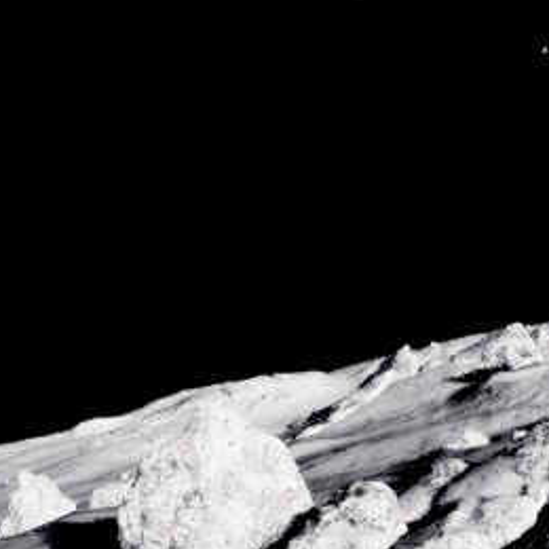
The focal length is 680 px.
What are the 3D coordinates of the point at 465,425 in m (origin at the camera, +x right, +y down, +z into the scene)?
(19.42, 15.87, 65.65)

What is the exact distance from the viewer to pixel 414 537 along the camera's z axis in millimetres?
8741

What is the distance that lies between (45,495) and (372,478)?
24300 millimetres

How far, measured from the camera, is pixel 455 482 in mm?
10228

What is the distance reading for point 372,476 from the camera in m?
14.7

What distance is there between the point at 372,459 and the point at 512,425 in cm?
1369

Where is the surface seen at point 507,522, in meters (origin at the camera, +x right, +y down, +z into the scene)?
(3.08, 3.34, 8.37)

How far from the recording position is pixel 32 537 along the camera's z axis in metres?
17.9

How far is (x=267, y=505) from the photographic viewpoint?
10514 mm

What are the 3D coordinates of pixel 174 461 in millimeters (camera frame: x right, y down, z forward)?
(-1644, 3234, 11056)

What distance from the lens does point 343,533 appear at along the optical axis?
8962 mm

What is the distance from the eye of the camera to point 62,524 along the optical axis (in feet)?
69.9

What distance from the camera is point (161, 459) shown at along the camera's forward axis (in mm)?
11142

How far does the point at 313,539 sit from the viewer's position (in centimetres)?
900
